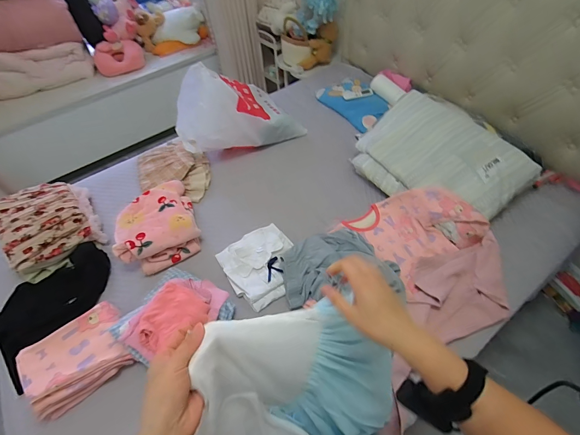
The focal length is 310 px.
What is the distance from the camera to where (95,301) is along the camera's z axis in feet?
3.305

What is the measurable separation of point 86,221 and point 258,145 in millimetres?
713

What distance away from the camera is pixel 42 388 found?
0.777 meters

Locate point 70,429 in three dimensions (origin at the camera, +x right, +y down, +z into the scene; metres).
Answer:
(-0.575, 0.555, 0.802)

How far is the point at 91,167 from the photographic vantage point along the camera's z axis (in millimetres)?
2256

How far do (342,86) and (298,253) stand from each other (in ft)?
3.194

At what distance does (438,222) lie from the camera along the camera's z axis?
1.058 m

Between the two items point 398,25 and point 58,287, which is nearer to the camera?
point 58,287

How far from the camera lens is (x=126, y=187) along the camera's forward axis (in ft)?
4.198

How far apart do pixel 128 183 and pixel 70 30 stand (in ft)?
4.007

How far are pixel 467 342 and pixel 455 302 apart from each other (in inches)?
5.11

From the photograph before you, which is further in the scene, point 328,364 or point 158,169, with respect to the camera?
point 158,169

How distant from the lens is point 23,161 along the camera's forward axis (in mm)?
1816

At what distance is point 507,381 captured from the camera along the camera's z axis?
1.280 m

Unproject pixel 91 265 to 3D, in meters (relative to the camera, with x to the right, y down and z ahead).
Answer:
(-0.676, 0.164, 1.039)

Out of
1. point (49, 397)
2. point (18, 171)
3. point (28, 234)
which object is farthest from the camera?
point (18, 171)

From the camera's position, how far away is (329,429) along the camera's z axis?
0.543 meters

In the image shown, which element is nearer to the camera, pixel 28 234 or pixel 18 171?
pixel 28 234

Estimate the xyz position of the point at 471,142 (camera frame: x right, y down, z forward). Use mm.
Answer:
(639, -263, 1077)

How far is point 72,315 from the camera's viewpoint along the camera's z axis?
0.965 metres

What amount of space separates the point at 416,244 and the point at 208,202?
79.5cm

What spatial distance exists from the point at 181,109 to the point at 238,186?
37.9 cm

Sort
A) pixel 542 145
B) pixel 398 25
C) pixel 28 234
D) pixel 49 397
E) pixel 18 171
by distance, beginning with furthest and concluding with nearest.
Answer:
pixel 18 171 > pixel 398 25 > pixel 542 145 > pixel 28 234 > pixel 49 397
